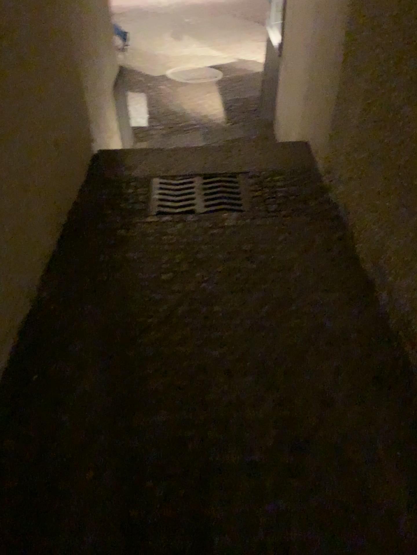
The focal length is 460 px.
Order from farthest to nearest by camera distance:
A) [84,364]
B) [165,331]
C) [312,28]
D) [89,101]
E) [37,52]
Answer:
[89,101], [312,28], [37,52], [165,331], [84,364]

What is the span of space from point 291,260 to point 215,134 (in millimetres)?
2609

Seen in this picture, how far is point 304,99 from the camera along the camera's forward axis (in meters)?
2.68

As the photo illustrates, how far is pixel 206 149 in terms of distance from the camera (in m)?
2.87

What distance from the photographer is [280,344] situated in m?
1.60

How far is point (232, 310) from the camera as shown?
174 centimetres

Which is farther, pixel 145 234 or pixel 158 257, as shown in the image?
pixel 145 234

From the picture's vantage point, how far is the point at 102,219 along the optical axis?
88.6 inches

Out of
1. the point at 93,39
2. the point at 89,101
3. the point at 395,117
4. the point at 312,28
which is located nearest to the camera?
the point at 395,117

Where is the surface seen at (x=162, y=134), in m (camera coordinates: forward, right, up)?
(4.38, -0.43, 1.31)

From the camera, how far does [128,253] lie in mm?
2018

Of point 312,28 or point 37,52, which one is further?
point 312,28

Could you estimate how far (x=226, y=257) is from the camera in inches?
78.3

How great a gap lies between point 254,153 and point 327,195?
0.67 meters

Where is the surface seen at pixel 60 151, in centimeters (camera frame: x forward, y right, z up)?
(220, -70, 58)

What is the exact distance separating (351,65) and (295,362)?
3.82 ft

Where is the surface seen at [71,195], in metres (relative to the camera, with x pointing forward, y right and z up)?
(2.35, -0.69, 0.39)

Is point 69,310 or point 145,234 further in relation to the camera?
point 145,234

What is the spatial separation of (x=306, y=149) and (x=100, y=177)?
119 centimetres

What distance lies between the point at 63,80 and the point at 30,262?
3.39 feet

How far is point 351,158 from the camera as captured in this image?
1.82m

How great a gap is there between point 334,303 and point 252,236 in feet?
1.77

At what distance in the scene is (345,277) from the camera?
185 cm
